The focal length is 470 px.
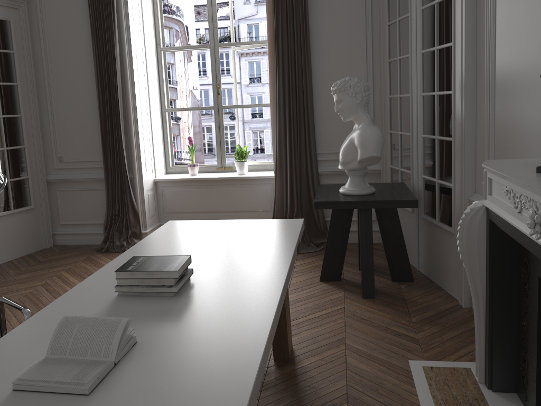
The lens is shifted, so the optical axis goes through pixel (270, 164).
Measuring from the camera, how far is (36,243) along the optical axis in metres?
5.19

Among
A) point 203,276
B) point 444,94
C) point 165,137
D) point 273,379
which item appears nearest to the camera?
point 203,276

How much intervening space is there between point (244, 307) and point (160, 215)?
4085 mm

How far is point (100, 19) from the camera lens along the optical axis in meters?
4.96

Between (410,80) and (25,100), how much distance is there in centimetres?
399

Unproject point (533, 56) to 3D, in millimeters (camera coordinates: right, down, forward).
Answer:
(1428, -590, 2533)

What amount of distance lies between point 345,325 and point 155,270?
180 cm

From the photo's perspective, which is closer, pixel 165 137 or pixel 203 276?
pixel 203 276

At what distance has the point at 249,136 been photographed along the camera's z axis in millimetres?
8569

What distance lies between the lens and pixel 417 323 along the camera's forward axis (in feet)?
10.1

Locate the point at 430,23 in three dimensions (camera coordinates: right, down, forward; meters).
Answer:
(1.22, -1.08, 3.55)

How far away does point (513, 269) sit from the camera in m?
2.24

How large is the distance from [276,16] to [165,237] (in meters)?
2.82

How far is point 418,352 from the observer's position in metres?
2.74

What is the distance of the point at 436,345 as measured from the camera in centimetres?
280

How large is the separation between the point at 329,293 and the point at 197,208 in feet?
7.67

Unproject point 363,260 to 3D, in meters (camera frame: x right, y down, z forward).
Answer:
(0.71, 0.72, 3.54)

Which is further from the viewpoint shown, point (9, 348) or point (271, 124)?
point (271, 124)

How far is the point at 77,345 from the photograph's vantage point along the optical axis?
4.56ft

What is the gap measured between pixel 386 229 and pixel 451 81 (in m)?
1.25

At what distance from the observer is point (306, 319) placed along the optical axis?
10.6 ft

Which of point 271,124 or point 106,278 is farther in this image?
point 271,124

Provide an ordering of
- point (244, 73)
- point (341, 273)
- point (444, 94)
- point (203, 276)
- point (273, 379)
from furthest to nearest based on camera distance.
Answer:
1. point (244, 73)
2. point (341, 273)
3. point (444, 94)
4. point (273, 379)
5. point (203, 276)
